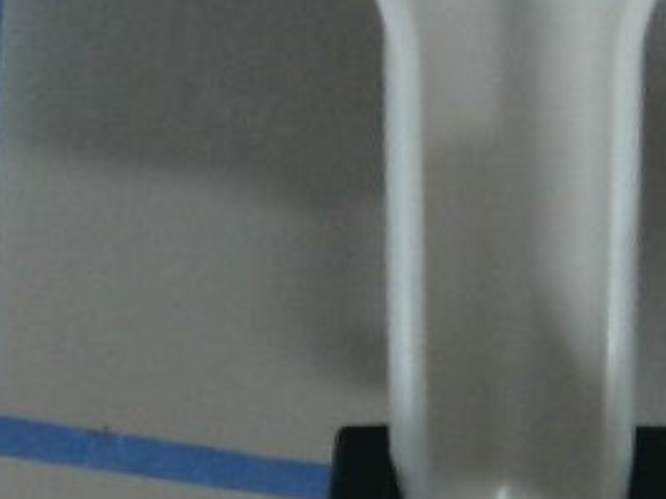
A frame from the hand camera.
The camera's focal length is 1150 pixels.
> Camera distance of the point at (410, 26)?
15 centimetres.
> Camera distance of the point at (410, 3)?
15 centimetres.
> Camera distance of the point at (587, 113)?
15 centimetres.
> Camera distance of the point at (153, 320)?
24 centimetres.
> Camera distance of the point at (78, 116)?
23 centimetres.
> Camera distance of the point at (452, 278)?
15 centimetres.
